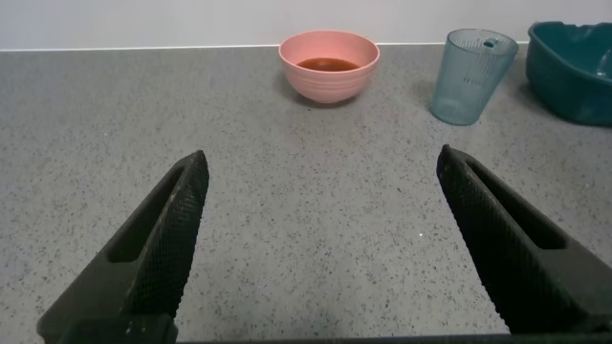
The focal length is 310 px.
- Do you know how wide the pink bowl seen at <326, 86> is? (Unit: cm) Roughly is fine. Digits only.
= 12
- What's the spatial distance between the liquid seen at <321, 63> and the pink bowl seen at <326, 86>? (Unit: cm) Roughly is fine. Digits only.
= 11
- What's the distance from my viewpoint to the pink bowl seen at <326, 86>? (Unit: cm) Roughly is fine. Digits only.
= 42
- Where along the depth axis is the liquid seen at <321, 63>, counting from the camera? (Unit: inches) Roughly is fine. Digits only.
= 20
